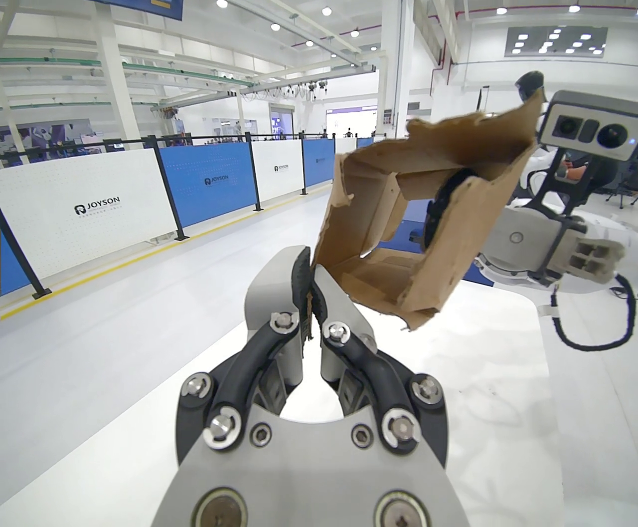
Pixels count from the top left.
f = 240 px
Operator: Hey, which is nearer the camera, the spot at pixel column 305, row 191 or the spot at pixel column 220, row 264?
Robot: spot at pixel column 220, row 264
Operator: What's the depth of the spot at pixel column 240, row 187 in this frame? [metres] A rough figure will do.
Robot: 3.5
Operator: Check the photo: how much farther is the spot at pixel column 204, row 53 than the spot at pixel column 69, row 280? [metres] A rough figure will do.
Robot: 2.8
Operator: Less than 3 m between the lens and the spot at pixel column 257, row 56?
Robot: no
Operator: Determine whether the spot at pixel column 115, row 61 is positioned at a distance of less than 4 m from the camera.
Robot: yes
